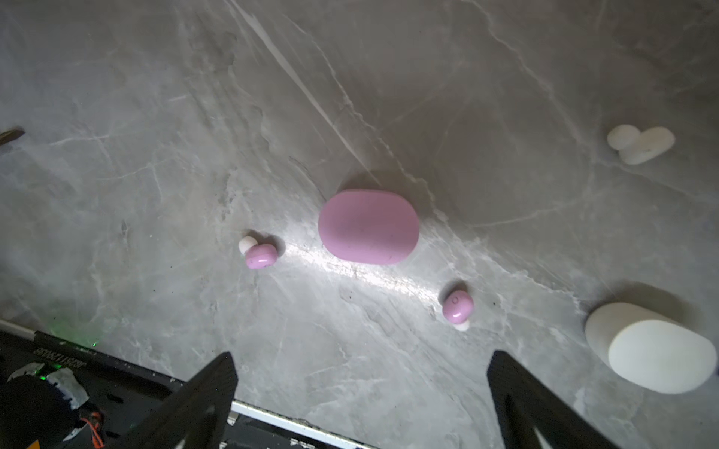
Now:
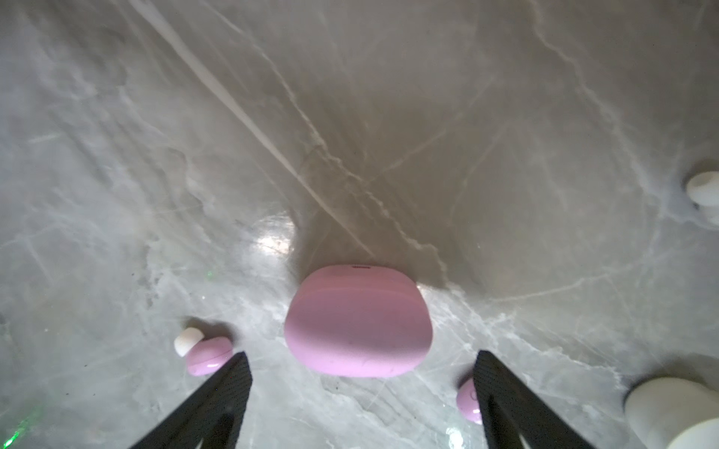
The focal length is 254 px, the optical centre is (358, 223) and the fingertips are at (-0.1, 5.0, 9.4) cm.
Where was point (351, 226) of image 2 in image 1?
[366, 162]
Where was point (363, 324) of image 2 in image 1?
[371, 220]
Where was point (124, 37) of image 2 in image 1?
[236, 36]
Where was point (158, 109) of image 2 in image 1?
[249, 80]
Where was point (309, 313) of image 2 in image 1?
[334, 213]
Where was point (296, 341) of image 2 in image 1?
[325, 231]
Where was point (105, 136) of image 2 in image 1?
[215, 97]
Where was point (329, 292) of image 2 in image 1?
[349, 196]
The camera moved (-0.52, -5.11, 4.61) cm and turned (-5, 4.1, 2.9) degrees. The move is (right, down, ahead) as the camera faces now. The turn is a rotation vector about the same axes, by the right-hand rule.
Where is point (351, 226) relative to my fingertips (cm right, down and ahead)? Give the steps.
Match in image 1: (366, 162)
Lens distortion: small, but non-square pixels can throw off triangulation
Estimated depth ~ 11.2 cm
Right of the camera = (x - centre x) * depth / focal length = (351 - 358) * 11.2 / 254 = -0.3 cm
Down from the camera = (y - centre y) * depth / focal length = (226 - 223) * 11.2 / 254 = 0.1 cm
From the fingertips = (right, down, depth) - fingertips = (-0.3, 0.1, 11.2) - (-0.1, 5.0, 9.4) = (-0.2, -4.9, 1.8) cm
Is that point where the fingertips would close? no
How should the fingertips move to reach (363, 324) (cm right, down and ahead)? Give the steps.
Match in image 1: (371, 220)
Lens distortion: small
Without the rotation = (371, 220) rotated by (5, -4.1, -2.9) degrees = (352, 198)
Parallax in y = 198 - 324 = -126 px
Pixels from centre = 198 - 223 = -25 px
Depth = (focal length * move down - pixels from centre * move ahead) / parallax = (254 * (-5.11) - (-25) * 4.61) / (-126) = (-1297.94 - (-115.25)) / (-126) = -1182.69 / (-126) = 9.4 cm
Right of the camera ~ 0.2 cm
Down from the camera ~ 3.5 cm
From the fingertips = (right, down, depth) - fingertips = (0.2, 3.5, 9.4) - (-0.1, 5.0, 9.4) = (0.3, -1.5, 0.0) cm
Is that point where the fingertips would close? maybe
